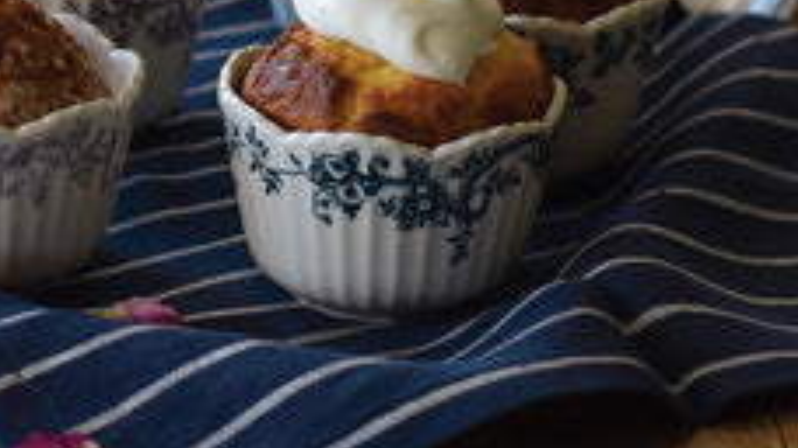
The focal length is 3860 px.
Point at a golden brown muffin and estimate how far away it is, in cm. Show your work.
Location: (393, 92)
Edge pixels: (243, 82), (551, 96)
Span in the image = √((551 - 243)² + (96 - 82)²) = 308 px
Physical span ≈ 7.7 cm
Depth = focal length · physical span / span in the image = 3860 · 7.7 / 308 = 96.5 cm
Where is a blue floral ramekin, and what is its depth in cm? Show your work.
Location: (383, 208)
Edge pixels: (236, 190), (530, 222)
Span in the image = √((530 - 236)² + (222 - 190)²) = 296 px
Physical span ≈ 7.4 cm
Depth = focal length · physical span / span in the image = 3860 · 7.4 / 296 = 96.5 cm
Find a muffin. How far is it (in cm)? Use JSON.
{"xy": [390, 131], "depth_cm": 95.6}
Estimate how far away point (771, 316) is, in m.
0.98
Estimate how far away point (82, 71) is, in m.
0.98
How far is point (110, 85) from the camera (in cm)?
99.1
